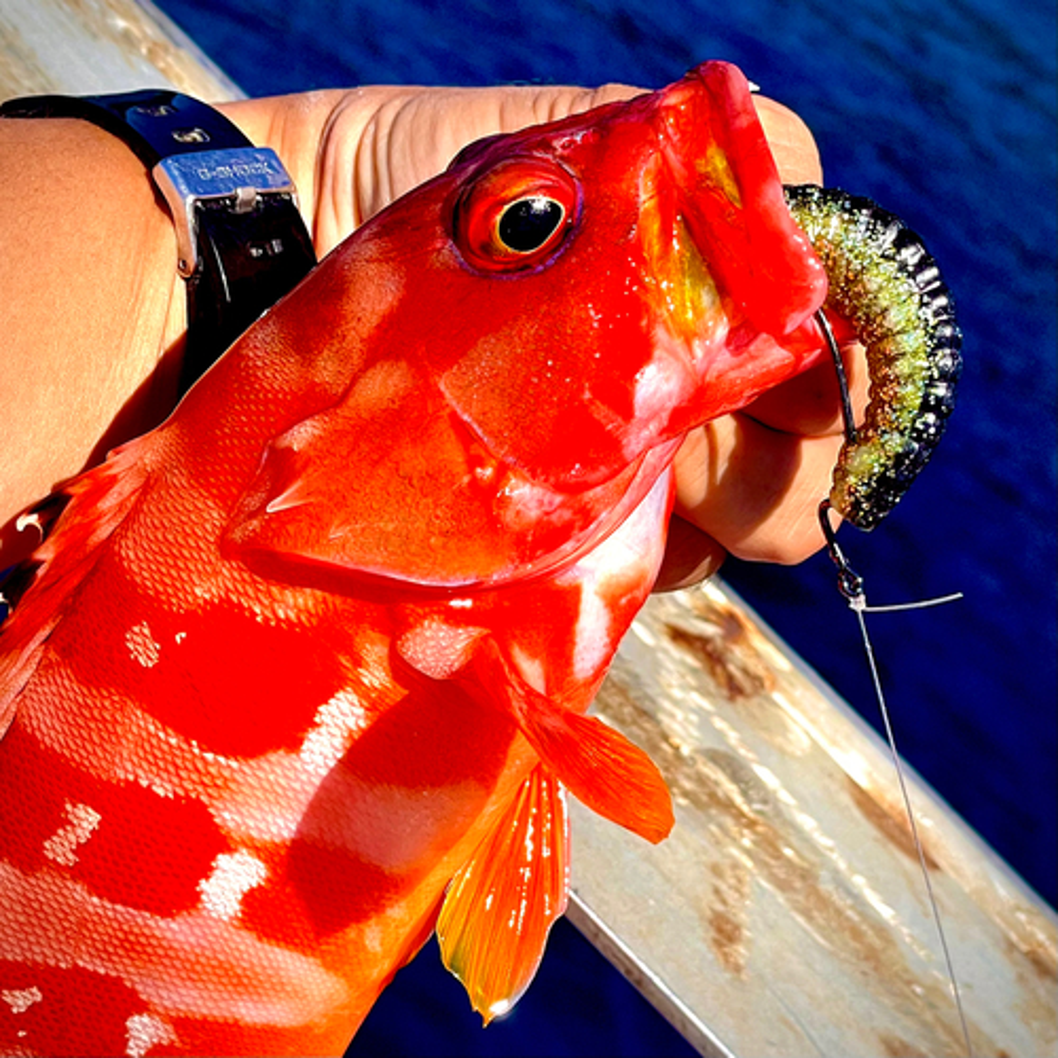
the fishing lure seen at column 891, row 345 span across - 1.5 cm
farther from viewpoint the watch buckle vs the fishing lure seen at column 891, row 345 - the watch buckle
distance from the fishing lure seen at column 891, row 345 to the watch buckle seen at column 216, row 185 - 12.8 cm
